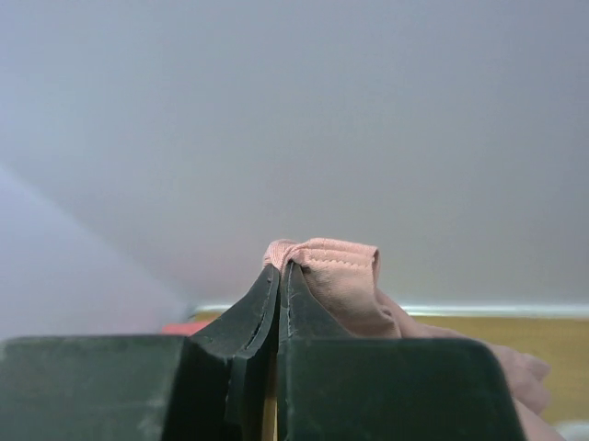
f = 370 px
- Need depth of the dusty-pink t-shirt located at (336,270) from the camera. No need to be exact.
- approximately 0.14 meters
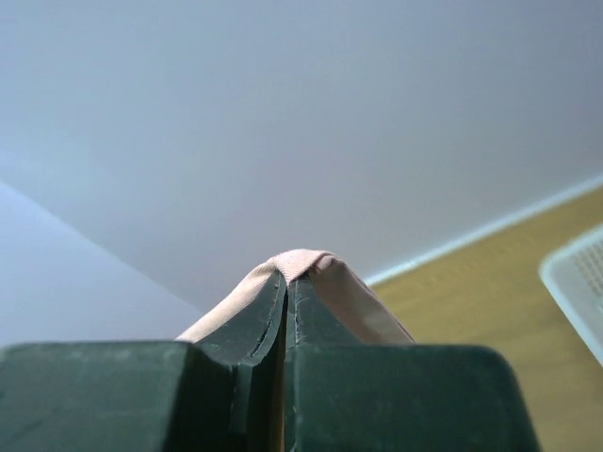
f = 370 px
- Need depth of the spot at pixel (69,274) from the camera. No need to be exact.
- approximately 0.91 meters
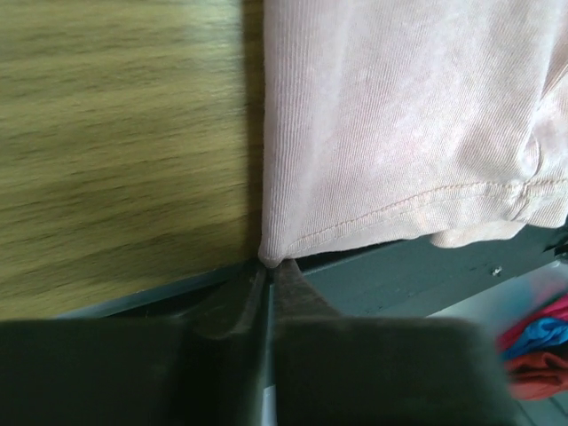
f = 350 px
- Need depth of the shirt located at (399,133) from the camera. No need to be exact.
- approximately 0.11 meters
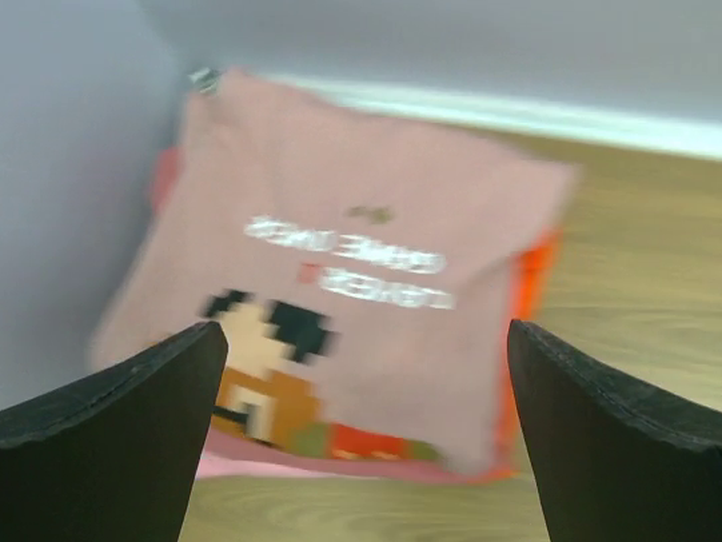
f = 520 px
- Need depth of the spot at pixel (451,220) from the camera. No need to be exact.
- approximately 0.31 meters
